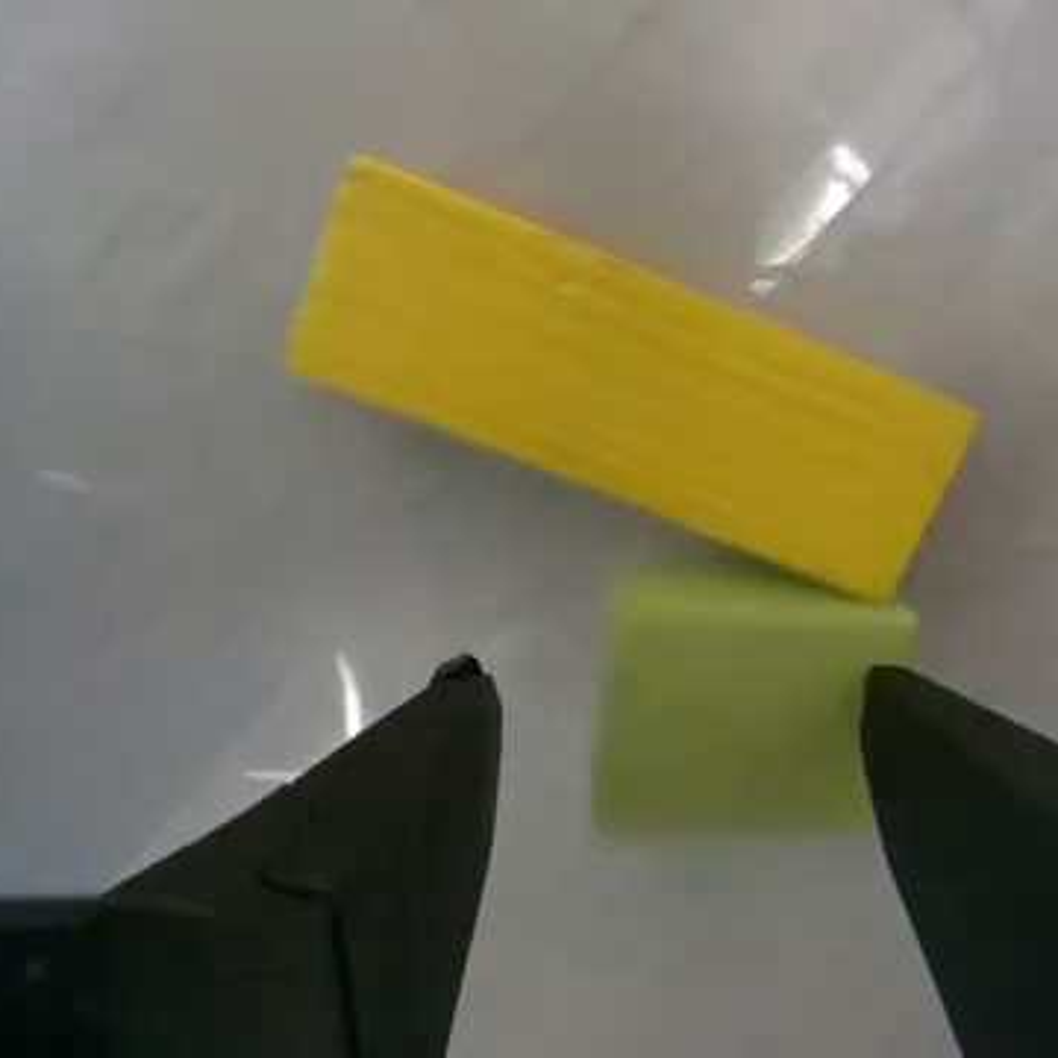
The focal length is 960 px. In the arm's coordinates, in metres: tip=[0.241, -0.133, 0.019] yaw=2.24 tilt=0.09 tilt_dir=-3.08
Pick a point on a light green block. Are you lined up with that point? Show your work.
Light green block: pixel (736, 700)
Spot straight below the gripper: (687, 703)
Gap right in the image ≈ 0.005 m
Gap up in the image ≈ 0.001 m
Image right, in the arm's axes = (cos(yaw), sin(yaw)) = (cos(2.24), sin(2.24)) = (-0.620, 0.784)
Image up, in the arm's axes = (-sin(yaw), cos(yaw)) = (-0.784, -0.620)
Move = gap right × image right + gap up × image up = 0.005 × (-0.620, 0.784) + 0.001 × (-0.784, -0.620) = (-0.004, 0.003) m
New position = tip + move = (0.241, -0.133) + (-0.004, 0.003) = (0.237, -0.130) m
Length of the move = √((-0.004)² + 0.003²) = 0.005 m
Lined up (within 0.02 m)? 0.005 < 0.02, so yes
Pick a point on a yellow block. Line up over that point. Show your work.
Yellow block: pixel (621, 371)
Spot straight below the gripper: (687, 703)
Gap right in the image ≈ -0.007 m
Gap up in the image ≈ 0.038 m
Image right, in the arm's axes = (cos(yaw), sin(yaw)) = (cos(2.24), sin(2.24)) = (-0.620, 0.784)
Image up, in the arm's axes = (-sin(yaw), cos(yaw)) = (-0.784, -0.620)
Move = gap right × image right + gap up × image up = -0.007 × (-0.620, 0.784) + 0.038 × (-0.784, -0.620) = (-0.025, -0.029) m
New position = tip + move = (0.241, -0.133) + (-0.025, -0.029) = (0.216, -0.162) m
Length of the move = √((-0.025)² + (-0.029)²) = 0.038 m
Already lined up (within 0.02 m)? 0.038 ≥ 0.02, so no
